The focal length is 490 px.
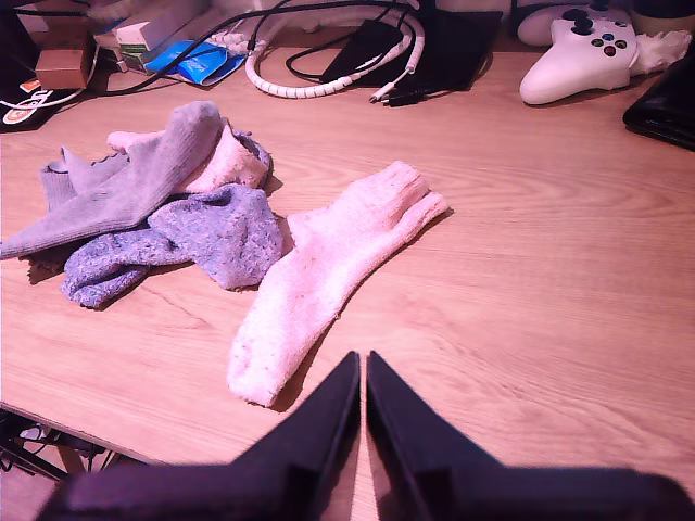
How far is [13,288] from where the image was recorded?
0.44m

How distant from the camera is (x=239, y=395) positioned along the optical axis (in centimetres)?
31.2

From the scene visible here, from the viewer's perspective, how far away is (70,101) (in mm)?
678

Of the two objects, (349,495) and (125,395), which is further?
(125,395)

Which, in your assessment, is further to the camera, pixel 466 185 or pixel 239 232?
pixel 466 185

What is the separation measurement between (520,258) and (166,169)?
0.31 metres

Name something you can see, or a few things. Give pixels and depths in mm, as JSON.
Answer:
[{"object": "white game controller", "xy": [575, 59], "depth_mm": 455}, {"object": "black case", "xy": [664, 103], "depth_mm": 410}]

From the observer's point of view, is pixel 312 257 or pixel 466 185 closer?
pixel 312 257

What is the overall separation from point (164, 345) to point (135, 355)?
22 millimetres

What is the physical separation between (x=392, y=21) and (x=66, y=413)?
56.2 cm

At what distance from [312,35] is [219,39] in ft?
0.42

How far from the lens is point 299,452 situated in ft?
0.27

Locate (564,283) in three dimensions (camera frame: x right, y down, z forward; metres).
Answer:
(0.143, 0.014, 0.337)

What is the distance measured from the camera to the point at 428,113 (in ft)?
1.67

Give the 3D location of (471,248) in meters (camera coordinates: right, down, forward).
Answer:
(0.089, -0.012, 0.375)

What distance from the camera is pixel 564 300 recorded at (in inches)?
12.93

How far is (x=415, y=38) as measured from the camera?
0.58 m

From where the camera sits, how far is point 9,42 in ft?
2.21
